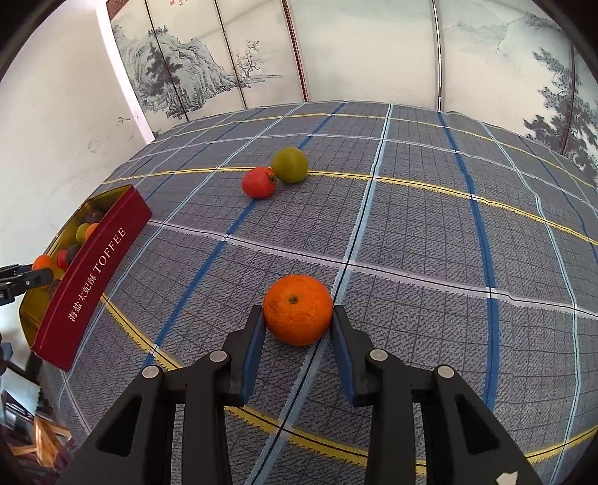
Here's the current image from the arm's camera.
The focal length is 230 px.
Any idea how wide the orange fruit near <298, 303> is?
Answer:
about 0.033 m
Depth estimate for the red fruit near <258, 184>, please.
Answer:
about 0.203 m
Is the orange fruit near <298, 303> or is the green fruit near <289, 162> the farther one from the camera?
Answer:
the green fruit
